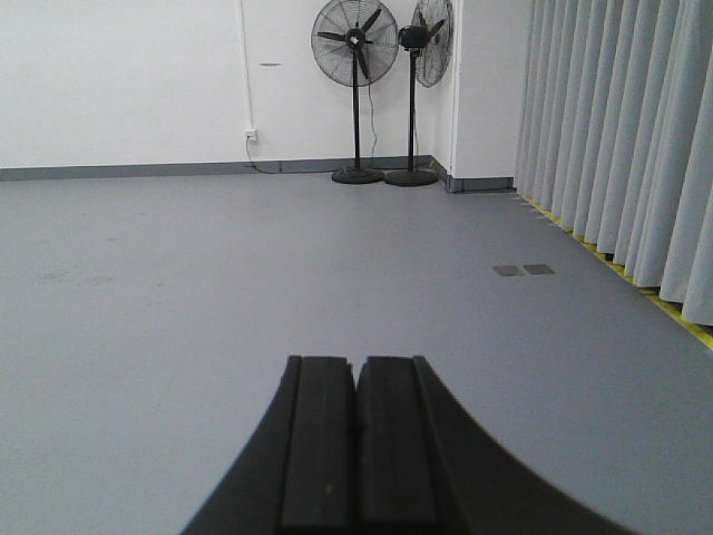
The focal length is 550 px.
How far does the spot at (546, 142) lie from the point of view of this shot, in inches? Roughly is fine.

The depth is 119 inches.

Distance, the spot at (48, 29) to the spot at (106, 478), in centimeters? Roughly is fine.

Approximately 354 centimeters.

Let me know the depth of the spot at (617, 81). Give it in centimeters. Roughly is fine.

Approximately 227 centimeters.

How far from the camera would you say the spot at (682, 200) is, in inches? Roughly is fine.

Approximately 70 inches.

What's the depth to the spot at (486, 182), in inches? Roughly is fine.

142 inches from the camera.

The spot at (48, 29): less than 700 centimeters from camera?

Yes

